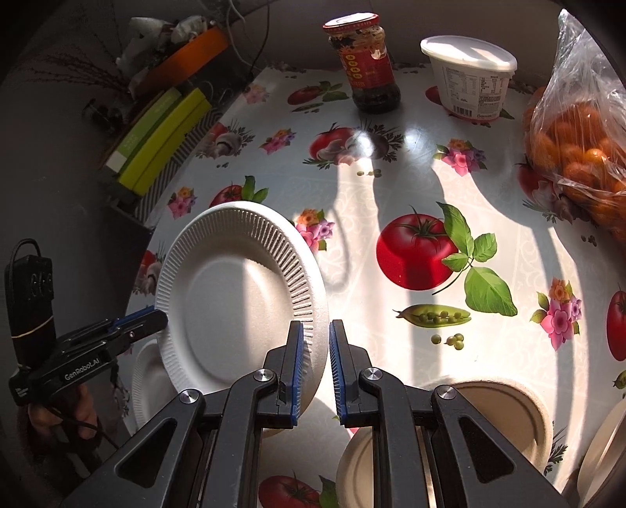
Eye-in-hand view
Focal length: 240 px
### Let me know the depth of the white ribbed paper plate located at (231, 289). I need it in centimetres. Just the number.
17.1

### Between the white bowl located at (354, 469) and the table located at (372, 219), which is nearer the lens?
white bowl

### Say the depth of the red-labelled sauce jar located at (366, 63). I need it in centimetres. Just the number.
19.5

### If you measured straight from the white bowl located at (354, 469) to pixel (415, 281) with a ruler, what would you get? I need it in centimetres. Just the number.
14.1

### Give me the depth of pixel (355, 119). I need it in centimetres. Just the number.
27.4

